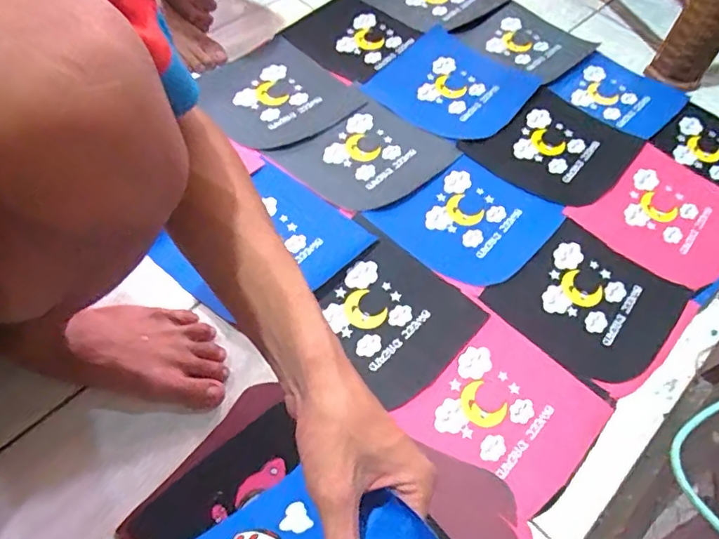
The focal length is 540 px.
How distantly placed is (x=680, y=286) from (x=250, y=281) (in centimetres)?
58.3

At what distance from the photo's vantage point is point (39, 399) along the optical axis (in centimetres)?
55.6

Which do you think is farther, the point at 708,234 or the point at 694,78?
the point at 694,78

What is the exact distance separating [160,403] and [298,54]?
623mm

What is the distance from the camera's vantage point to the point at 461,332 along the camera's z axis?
2.063ft

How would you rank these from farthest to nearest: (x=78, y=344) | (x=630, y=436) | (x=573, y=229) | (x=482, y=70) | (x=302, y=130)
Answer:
(x=482, y=70) → (x=302, y=130) → (x=573, y=229) → (x=630, y=436) → (x=78, y=344)

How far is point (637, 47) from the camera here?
0.996m

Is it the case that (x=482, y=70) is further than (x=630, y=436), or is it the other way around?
(x=482, y=70)

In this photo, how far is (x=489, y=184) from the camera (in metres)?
0.768

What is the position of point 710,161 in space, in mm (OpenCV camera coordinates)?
(547, -169, 835)

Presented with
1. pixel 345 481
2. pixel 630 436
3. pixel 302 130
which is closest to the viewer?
pixel 345 481

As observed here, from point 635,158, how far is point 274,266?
0.658 m

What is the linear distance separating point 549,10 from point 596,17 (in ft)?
0.303

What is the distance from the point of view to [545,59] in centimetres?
95.2

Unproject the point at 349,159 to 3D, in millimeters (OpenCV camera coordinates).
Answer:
(-15, -161, 785)

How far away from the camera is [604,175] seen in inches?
30.92

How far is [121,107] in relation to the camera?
0.693 feet

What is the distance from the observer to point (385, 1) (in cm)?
103.0

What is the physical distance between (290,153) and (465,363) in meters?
0.391

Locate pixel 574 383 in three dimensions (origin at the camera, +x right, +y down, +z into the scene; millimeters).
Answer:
(246, 130, 611)

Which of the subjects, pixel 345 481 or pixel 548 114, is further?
pixel 548 114

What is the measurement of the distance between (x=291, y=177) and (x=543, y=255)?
13.96 inches

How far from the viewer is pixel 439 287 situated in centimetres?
66.6
